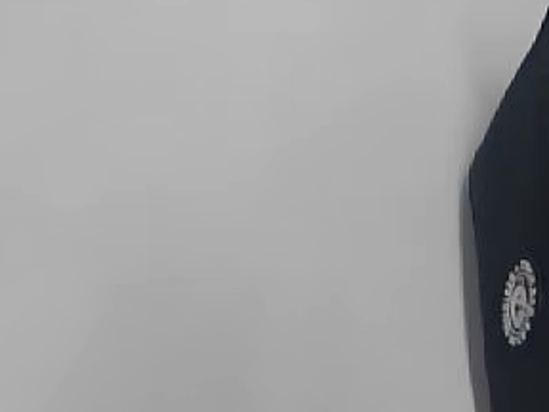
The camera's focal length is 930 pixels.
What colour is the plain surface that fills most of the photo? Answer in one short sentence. The surface is light grey.
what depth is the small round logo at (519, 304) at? Roughly 40.4 cm.
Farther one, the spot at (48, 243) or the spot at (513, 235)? The spot at (48, 243).
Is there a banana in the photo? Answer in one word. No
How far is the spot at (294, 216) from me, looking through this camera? Roughly 52.1 cm.
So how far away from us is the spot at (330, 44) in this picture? Roughly 62.3 cm.
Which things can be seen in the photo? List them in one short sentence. A plain grey surface and part of a dark item with a pale round emblem are in view.
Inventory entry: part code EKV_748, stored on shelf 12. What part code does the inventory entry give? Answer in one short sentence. The part code is EKV_748.
